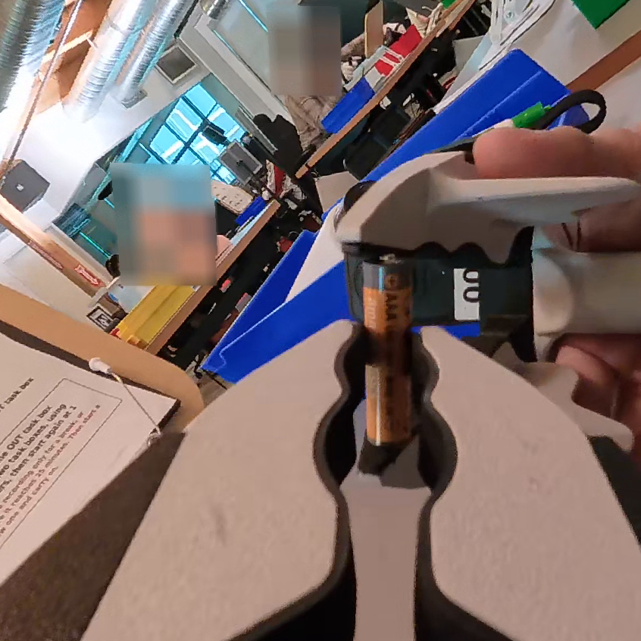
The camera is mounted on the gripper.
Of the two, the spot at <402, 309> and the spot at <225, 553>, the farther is the spot at <402, 309>.
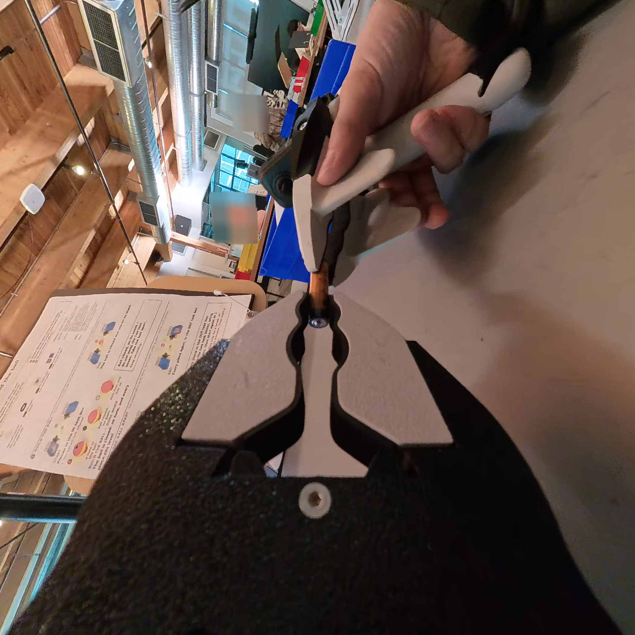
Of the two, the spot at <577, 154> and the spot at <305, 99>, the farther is the spot at <305, 99>.
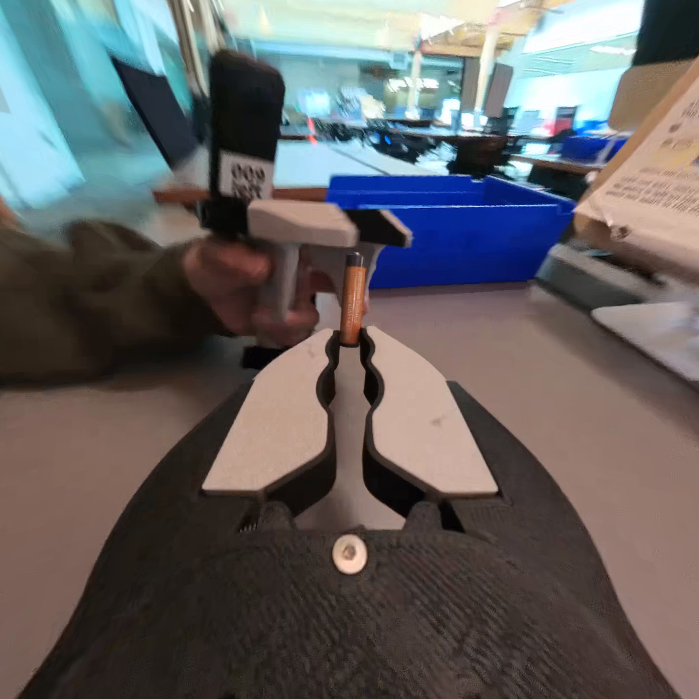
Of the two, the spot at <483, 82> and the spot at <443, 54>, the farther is the spot at <443, 54>.
